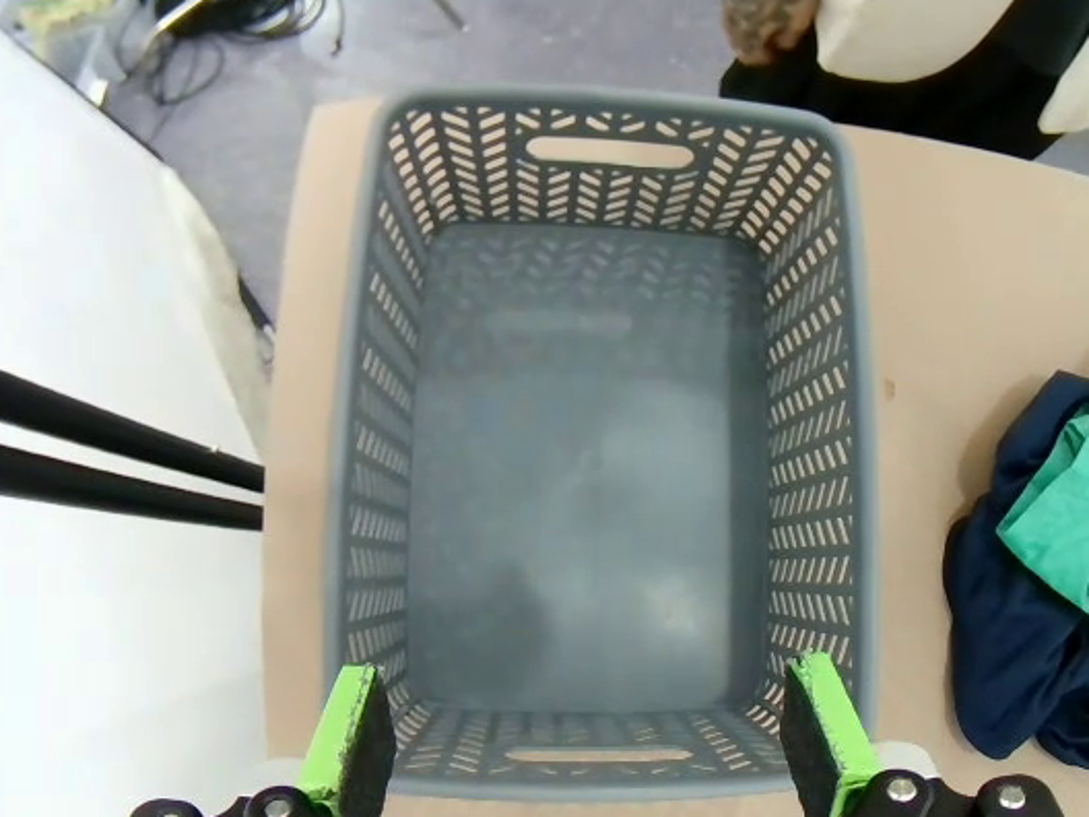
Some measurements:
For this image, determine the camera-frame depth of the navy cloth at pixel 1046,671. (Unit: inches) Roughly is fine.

15 inches.

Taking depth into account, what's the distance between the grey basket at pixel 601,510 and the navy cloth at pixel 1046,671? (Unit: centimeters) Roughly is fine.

29 centimeters.

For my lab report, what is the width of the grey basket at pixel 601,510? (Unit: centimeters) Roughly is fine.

22 centimeters.

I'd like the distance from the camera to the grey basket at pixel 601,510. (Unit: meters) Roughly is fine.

0.41 meters.

